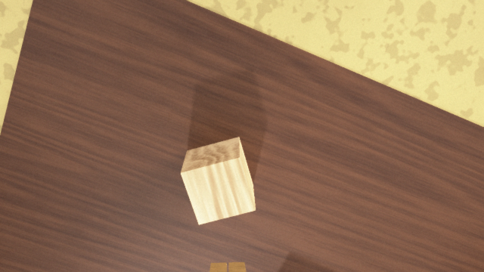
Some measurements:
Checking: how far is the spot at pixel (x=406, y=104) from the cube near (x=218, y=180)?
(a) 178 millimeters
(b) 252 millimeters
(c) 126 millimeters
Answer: c
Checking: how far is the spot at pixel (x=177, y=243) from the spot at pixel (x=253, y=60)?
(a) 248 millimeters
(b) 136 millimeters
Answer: b
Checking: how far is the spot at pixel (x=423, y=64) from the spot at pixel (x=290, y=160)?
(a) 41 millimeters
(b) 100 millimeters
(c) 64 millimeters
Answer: b
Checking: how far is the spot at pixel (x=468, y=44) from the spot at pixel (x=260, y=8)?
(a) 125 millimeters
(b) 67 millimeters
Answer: a
